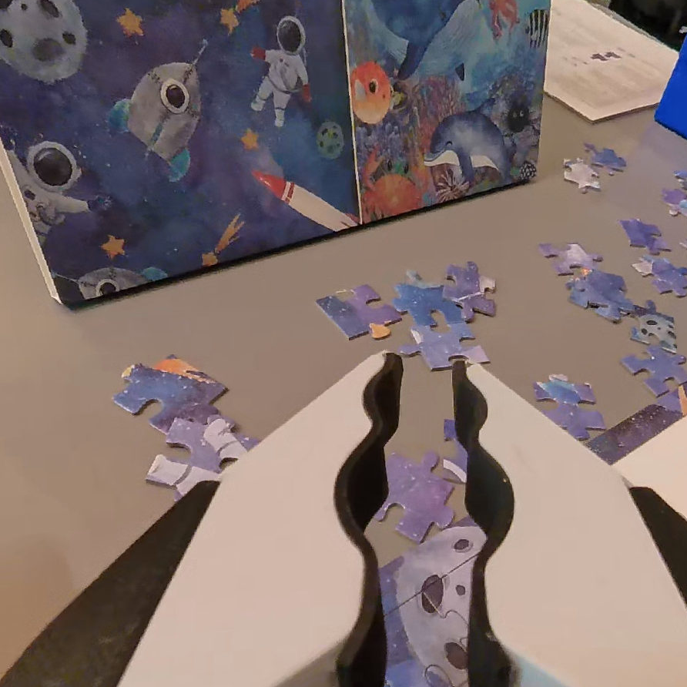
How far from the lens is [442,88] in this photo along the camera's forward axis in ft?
1.141

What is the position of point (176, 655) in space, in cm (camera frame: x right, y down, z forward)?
(-1.8, 3.6, 6.9)

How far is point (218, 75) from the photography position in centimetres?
27.7

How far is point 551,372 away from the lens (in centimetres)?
28.6

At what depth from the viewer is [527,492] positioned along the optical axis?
8.9cm

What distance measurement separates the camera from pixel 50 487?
0.690 ft

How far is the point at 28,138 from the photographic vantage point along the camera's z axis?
0.243 meters

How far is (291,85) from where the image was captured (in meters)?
0.297

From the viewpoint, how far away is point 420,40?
0.331m

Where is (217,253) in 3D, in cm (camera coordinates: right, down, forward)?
(-5.1, -3.6, 29.7)

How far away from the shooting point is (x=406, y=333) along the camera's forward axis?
0.292m

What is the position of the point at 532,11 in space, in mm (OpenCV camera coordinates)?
(113, -185, 370)
